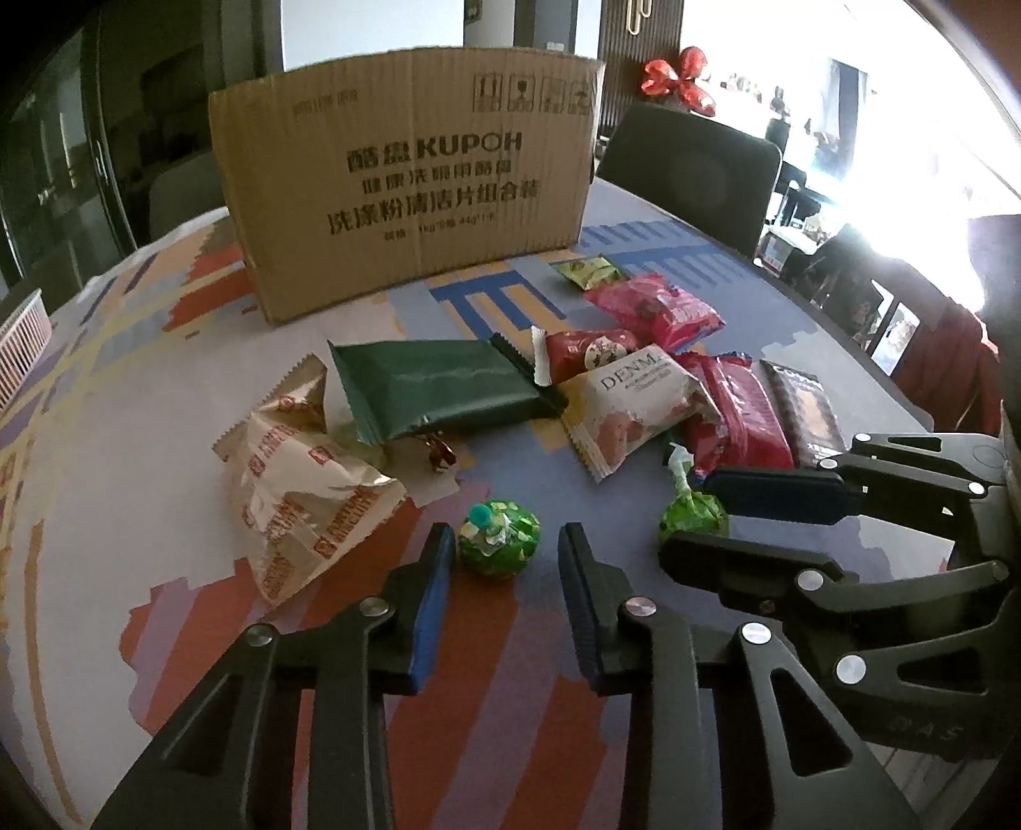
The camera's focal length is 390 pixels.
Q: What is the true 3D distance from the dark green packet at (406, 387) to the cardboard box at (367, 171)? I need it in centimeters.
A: About 13.1 cm.
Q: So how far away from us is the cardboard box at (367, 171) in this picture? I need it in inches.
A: About 6.3 in.
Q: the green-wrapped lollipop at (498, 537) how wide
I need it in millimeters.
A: About 22 mm.
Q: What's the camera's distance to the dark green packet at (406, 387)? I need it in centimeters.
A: About 12.6 cm.
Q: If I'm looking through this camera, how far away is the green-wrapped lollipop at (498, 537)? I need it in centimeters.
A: About 10.8 cm.
